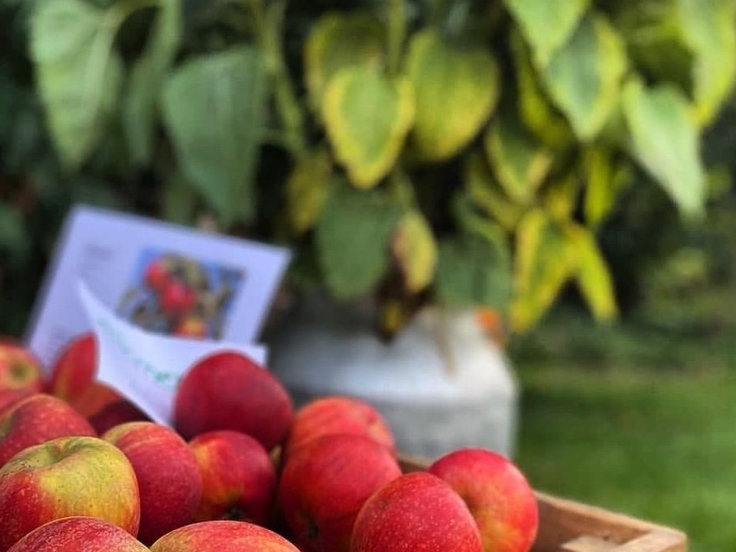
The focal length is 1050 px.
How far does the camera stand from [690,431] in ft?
8.83

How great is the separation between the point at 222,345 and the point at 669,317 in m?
3.72

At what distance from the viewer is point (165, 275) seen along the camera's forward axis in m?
1.25

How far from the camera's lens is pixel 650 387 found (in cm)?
332

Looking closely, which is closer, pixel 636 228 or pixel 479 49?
pixel 479 49

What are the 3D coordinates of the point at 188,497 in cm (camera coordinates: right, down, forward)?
(-12, 15, 70)

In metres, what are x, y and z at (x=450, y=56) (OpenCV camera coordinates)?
(0.11, -0.29, 1.39)

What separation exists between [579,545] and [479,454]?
10 centimetres

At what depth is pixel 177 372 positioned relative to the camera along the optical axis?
0.94 meters

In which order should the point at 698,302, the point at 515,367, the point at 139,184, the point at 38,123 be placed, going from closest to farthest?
the point at 38,123
the point at 139,184
the point at 515,367
the point at 698,302

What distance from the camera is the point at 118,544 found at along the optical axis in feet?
1.78

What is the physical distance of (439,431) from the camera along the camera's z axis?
1451 mm

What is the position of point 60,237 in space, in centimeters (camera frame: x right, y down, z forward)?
(-70, -9, 238)

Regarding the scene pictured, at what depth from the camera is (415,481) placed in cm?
68

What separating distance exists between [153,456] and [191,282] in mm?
536

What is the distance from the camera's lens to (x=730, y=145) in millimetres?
4356

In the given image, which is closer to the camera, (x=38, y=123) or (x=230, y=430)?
(x=230, y=430)

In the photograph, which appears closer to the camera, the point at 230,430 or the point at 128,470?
the point at 128,470

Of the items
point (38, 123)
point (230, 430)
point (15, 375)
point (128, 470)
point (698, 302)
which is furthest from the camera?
point (698, 302)

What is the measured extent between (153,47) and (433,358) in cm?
61

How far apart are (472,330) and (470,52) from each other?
414 mm

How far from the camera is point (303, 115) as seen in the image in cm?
164

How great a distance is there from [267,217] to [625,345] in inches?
101
